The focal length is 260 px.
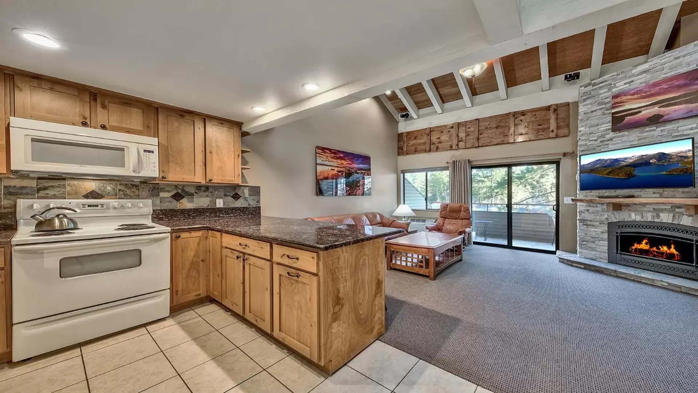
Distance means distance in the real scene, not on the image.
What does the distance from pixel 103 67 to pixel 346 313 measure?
266 cm

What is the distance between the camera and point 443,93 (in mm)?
6098

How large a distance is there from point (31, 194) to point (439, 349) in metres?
3.71

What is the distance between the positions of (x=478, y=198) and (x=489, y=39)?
16.7ft

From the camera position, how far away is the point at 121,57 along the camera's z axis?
1870 millimetres

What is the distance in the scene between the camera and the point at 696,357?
182cm

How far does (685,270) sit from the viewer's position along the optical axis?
333 cm

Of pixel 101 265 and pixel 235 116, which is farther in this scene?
pixel 235 116

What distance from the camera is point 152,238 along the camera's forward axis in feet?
7.53

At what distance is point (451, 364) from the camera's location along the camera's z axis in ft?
5.82

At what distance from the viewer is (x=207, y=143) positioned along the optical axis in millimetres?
3104

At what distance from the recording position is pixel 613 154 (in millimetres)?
3959

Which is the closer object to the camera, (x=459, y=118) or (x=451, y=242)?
(x=451, y=242)

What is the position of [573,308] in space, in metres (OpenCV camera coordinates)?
(2.32, 1.16, 2.65)

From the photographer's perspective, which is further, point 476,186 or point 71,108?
point 476,186

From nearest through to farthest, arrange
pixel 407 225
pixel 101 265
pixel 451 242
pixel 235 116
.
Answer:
pixel 101 265 < pixel 235 116 < pixel 451 242 < pixel 407 225

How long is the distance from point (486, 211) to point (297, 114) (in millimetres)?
5040

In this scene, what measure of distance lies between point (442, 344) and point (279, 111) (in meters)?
2.86

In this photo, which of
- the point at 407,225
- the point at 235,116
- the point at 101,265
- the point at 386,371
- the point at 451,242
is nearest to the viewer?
the point at 386,371

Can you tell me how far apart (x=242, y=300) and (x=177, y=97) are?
211 cm

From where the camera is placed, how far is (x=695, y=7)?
3.35 m

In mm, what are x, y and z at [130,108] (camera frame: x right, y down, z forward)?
(-2196, -881, 2562)

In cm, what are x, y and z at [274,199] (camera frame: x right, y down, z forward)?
(-120, 4, 414)
